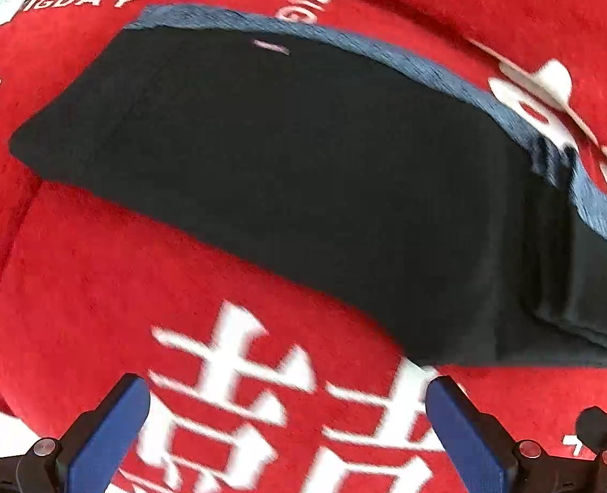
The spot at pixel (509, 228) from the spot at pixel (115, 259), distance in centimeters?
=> 25.7 cm.
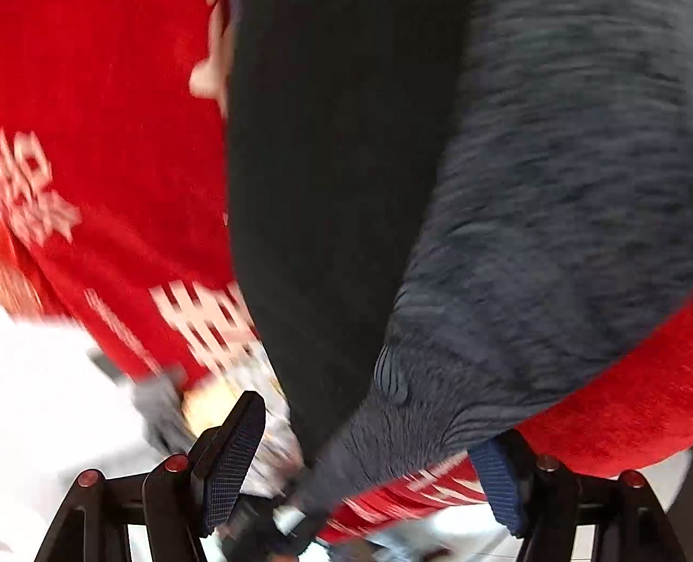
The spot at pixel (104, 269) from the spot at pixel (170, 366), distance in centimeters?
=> 38.1 cm.
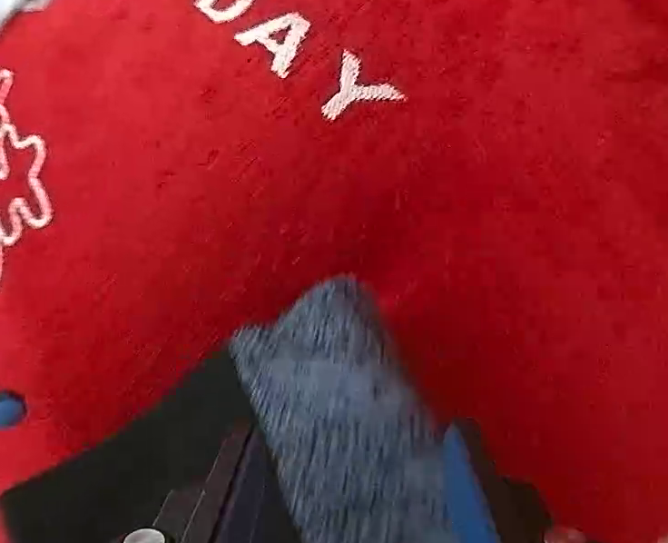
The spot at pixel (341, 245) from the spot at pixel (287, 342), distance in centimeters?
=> 3.5 cm.
